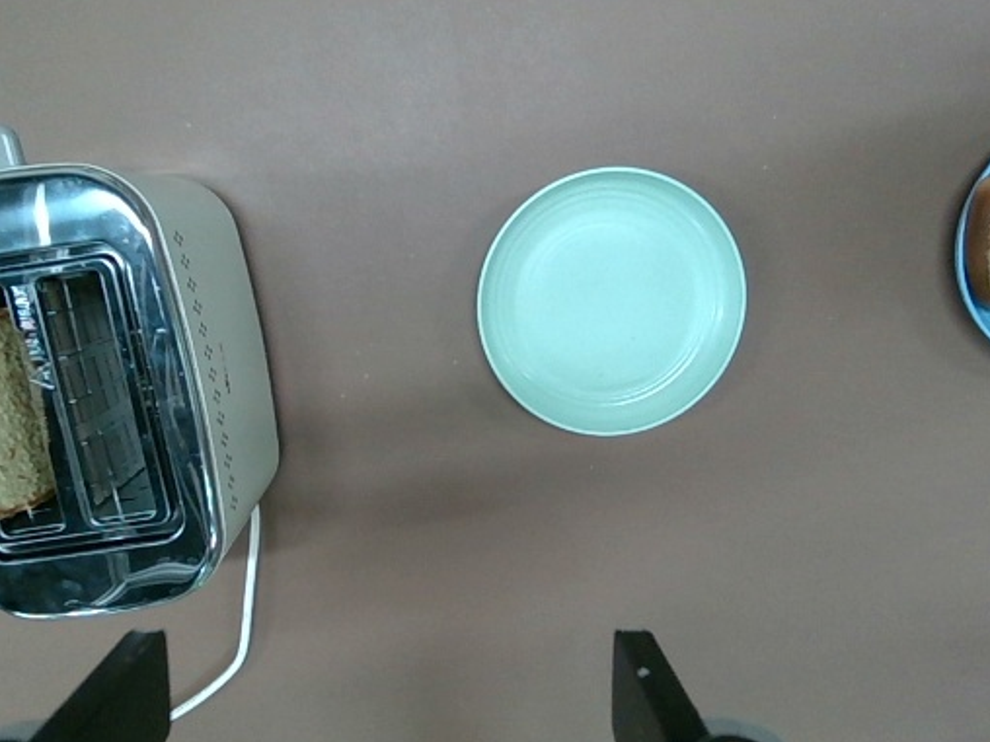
### Mirror this picture across its horizontal midline: is the toaster now left or right of centre?
left

### Which half of the photo should I crop off to remove the toaster, left or right?
left

